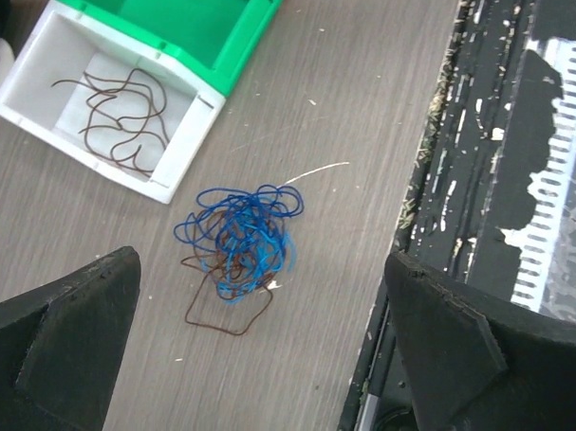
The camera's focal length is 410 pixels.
**Which way should the end effector shift to line up with the green box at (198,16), left or right?**
Pretty sure it's left.

**How far does the arm still need to advance before the fingertips are even with the green box? In mm, please.**
I'd say 360 mm.

